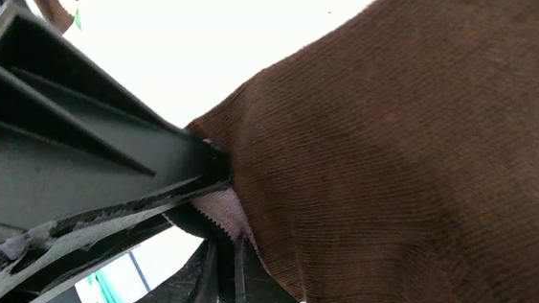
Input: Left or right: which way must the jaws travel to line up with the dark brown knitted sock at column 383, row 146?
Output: Right.
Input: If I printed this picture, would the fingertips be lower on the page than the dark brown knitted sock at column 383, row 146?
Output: Yes.
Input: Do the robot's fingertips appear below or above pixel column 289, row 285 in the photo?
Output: Above.
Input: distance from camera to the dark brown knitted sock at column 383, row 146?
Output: About 9.0 cm.
